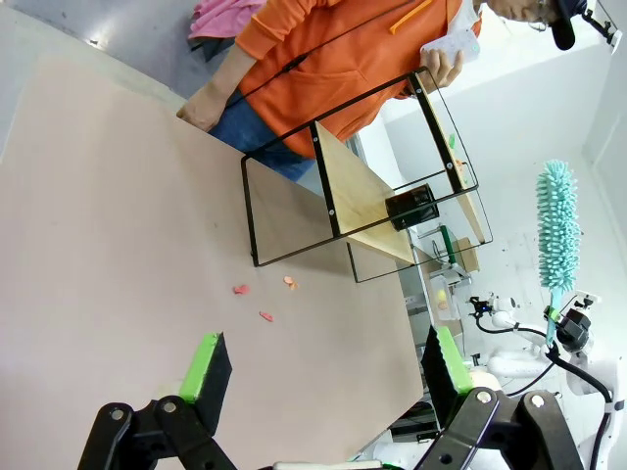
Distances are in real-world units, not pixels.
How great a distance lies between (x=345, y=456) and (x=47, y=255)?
58.4cm

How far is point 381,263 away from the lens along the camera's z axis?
1.15 m

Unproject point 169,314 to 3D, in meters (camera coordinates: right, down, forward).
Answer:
(-0.176, 0.072, 0.383)

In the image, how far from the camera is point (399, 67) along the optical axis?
0.65m

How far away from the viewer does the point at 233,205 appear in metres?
0.57

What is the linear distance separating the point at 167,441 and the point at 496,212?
12.130 feet

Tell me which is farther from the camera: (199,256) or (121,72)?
(121,72)

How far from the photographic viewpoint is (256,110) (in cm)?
67.8

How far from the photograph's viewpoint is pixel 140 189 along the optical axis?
40.1 centimetres

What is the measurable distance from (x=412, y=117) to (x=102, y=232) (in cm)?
233.3

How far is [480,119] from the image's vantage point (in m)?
2.45

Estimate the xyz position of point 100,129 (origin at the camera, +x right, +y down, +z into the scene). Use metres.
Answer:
(-0.273, -0.153, 0.362)

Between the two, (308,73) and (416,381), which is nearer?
(308,73)

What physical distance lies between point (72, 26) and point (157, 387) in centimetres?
171.9

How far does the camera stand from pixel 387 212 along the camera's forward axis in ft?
2.43

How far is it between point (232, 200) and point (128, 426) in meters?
0.52

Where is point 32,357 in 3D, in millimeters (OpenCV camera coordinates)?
(-248, 90, 223)

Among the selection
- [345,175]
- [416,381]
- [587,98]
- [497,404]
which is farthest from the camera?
[587,98]

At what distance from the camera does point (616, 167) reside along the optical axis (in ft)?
7.97

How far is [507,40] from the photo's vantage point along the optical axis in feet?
5.75

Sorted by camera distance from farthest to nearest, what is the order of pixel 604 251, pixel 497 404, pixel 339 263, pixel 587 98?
pixel 604 251 > pixel 587 98 > pixel 339 263 > pixel 497 404

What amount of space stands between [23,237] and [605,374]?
1091 millimetres
